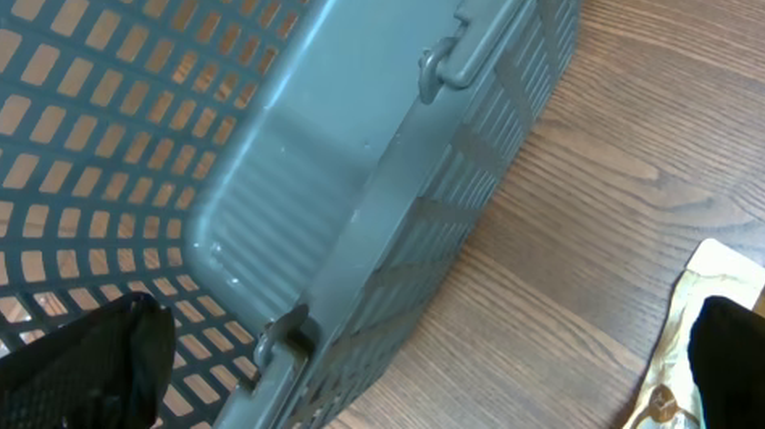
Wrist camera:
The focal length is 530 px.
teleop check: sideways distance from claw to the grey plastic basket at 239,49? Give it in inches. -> 5.9 in left.
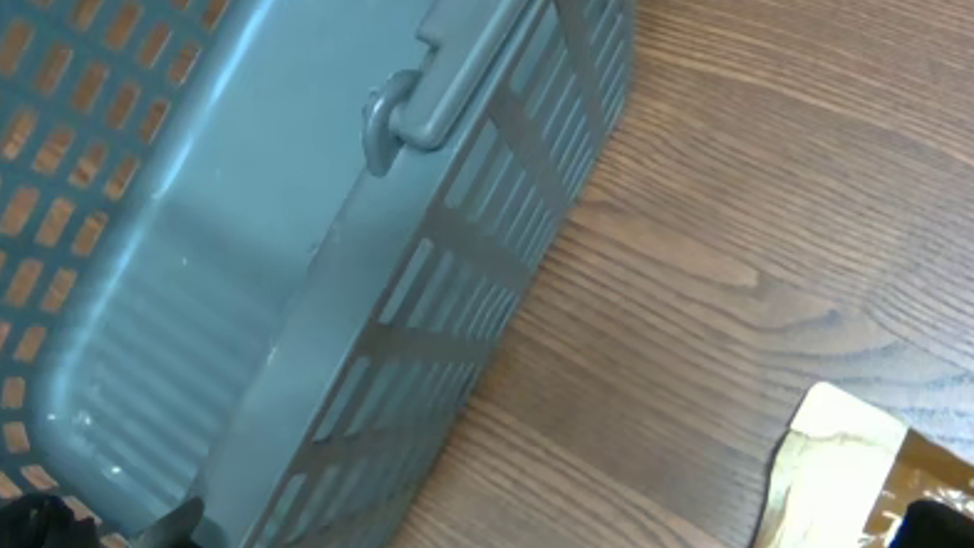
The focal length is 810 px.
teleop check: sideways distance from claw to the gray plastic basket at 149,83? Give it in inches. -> 6.9 in left.
